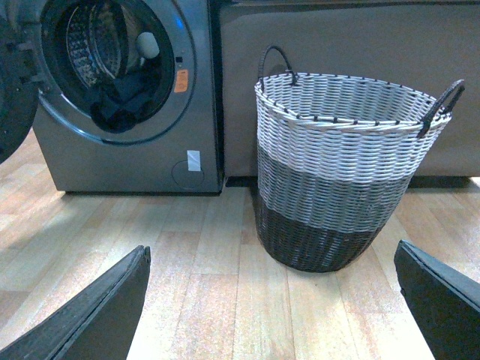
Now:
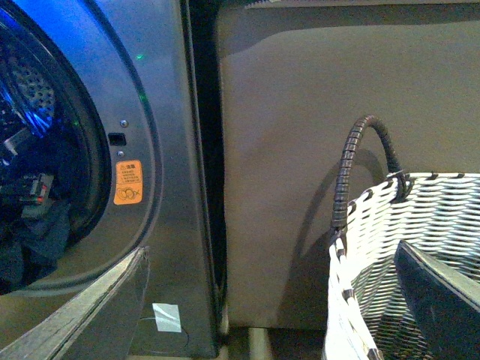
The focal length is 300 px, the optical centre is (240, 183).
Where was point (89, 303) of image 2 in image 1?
on the gripper
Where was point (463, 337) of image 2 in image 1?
on the gripper
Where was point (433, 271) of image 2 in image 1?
on the gripper
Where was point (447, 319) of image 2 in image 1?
on the gripper
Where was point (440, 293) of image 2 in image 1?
on the gripper
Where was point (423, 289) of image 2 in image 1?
on the gripper
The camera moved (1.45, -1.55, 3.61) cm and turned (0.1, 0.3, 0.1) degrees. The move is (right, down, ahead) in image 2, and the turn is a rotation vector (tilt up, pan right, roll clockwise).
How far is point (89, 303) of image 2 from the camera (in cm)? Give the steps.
In image 1: it moves with the camera, so can't triangulate
Depth ≈ 7.3 cm
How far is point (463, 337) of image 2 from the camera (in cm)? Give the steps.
In image 1: it moves with the camera, so can't triangulate
Depth ≈ 7.2 cm
